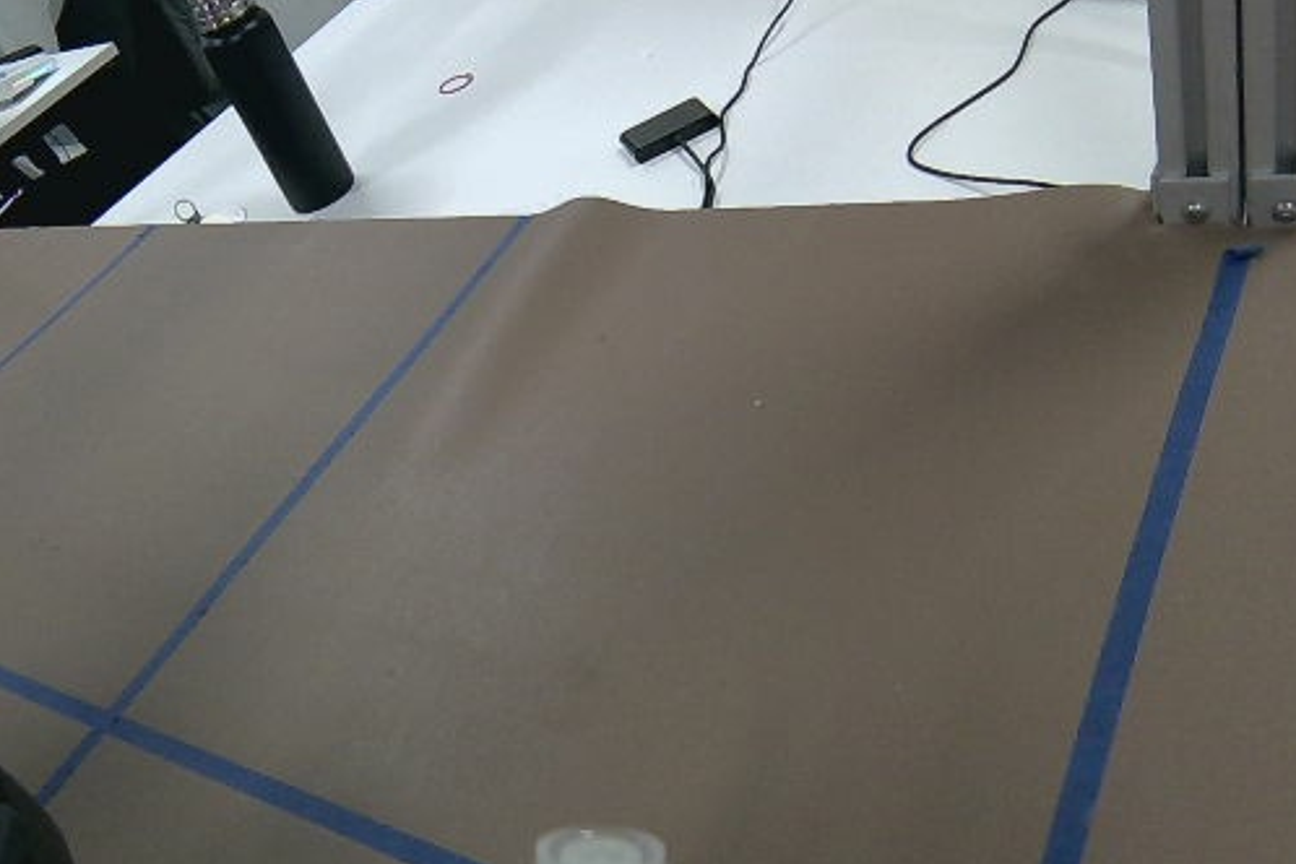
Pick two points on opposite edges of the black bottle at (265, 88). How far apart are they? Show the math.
Physical size ≈ 6.5 cm
Endpoints: (234, 105), (297, 72)
Apparent size = √((297 - 234)² + (105 - 72)²) = 71 px
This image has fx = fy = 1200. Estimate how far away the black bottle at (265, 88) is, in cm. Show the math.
Depth = focal length · physical size / apparent size = 1200 · 6.5 / 71 = 109.9 cm
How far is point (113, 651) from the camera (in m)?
0.598
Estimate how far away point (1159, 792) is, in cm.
35.0
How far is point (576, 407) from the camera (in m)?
0.598
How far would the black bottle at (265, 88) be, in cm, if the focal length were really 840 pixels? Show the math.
Depth = focal length · physical size / apparent size = 840 · 6.5 / 71 = 76.9 cm
